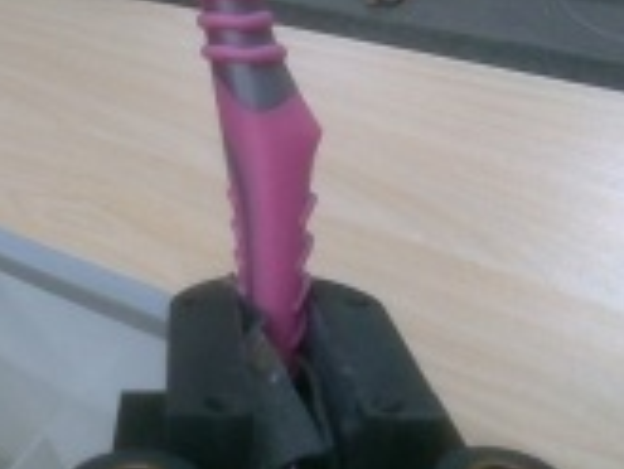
What's the distance from my viewpoint to the point at x=595, y=259?

about 29.5cm

distance from the point at x=463, y=338 to the point at x=523, y=346?

about 1.8cm

What's the length of the vector from the point at x=330, y=206 to the point at x=595, y=259?

about 9.6cm

Camera-to-point at x=523, y=346 range?

about 26.7cm

Are the camera and the point at x=353, y=315 less than 4cm apart? Return a boolean.

false

What's the camera depth reading for the point at x=330, y=206?

about 32.8cm

how far is it the point at x=47, y=289 to the point at x=1, y=160

about 24.8cm

